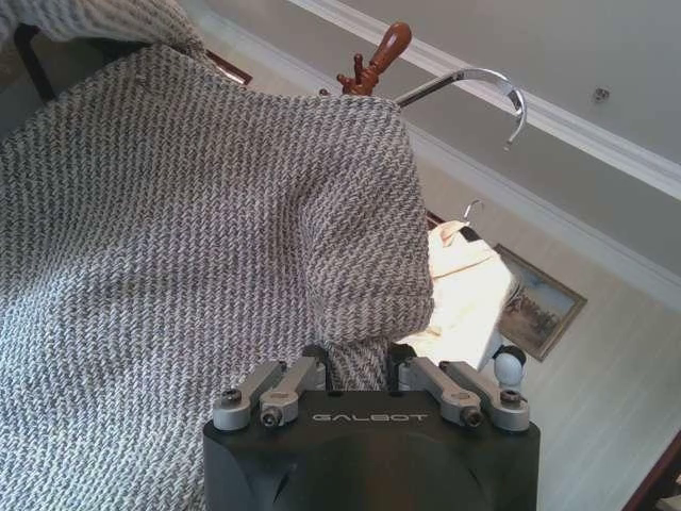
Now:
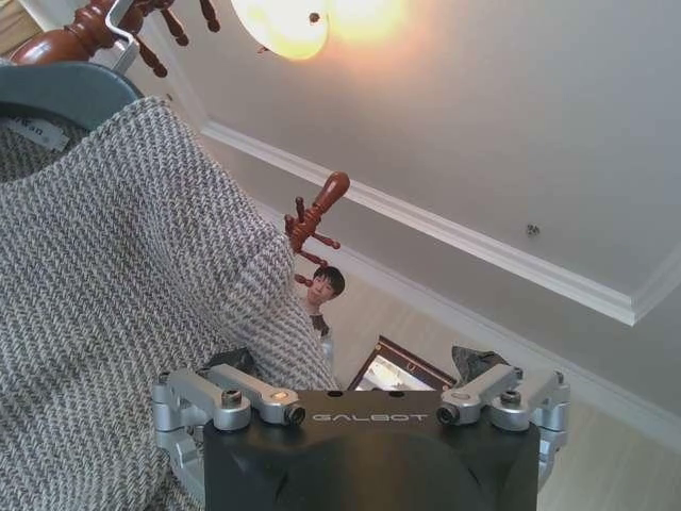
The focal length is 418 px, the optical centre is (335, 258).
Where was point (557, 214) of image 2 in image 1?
[635, 76]
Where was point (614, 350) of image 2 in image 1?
[659, 227]
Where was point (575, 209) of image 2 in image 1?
[660, 69]
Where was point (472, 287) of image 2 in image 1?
[519, 157]
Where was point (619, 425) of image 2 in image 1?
[644, 297]
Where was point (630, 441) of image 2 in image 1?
[651, 311]
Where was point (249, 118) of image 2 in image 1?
out of view
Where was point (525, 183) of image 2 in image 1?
[606, 37]
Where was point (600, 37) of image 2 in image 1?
out of view
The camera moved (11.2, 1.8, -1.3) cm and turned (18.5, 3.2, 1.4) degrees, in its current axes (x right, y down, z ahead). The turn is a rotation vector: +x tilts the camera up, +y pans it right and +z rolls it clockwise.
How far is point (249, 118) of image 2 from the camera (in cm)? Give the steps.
Match in image 1: out of view, so can't triangulate
Depth by eye ≈ 366.9 cm
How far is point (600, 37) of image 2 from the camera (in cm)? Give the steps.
Match in image 1: out of view, so can't triangulate
Depth by eye ≈ 150.4 cm
